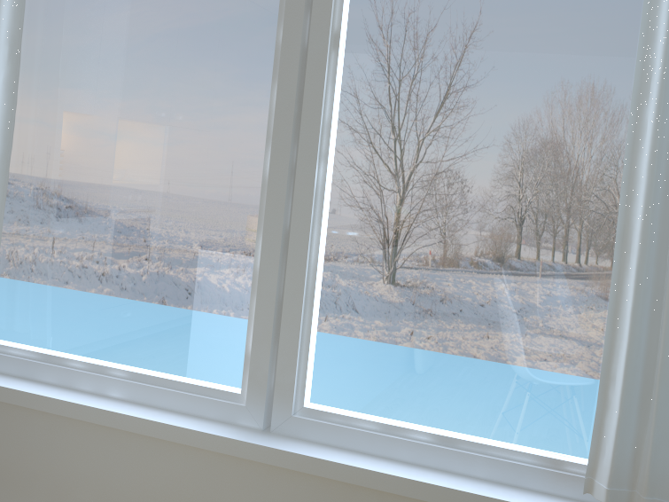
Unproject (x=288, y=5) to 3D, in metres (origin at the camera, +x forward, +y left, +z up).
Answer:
(2.33, 0.14, 0.74)

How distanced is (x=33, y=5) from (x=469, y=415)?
1.99 metres

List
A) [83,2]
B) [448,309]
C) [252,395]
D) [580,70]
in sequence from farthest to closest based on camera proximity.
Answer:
[83,2] > [252,395] > [448,309] > [580,70]

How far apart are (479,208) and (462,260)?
15cm

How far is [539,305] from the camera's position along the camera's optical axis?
7.14ft

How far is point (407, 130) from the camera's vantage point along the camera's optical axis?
89.2 inches

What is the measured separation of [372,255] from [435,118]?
0.44m

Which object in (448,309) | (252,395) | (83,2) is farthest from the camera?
(83,2)

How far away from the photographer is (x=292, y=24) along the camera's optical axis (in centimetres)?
233

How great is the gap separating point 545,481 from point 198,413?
41.6 inches

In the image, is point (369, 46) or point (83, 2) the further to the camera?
point (83, 2)

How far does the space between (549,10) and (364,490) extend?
1.44 m

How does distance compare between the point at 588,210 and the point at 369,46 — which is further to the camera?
the point at 369,46

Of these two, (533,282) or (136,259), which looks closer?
(533,282)

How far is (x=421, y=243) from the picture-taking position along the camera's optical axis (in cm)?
228

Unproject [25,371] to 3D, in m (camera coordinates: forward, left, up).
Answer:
(2.73, 1.05, -0.40)

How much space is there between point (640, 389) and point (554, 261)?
0.40 meters

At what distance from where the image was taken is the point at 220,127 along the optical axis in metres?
2.47

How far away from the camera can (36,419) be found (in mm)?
2650

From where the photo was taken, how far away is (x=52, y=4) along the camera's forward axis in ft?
8.70

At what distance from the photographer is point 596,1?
2065 millimetres

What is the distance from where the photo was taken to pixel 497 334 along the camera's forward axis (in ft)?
7.29

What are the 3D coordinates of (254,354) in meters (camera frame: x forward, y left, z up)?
(2.44, 0.24, -0.31)
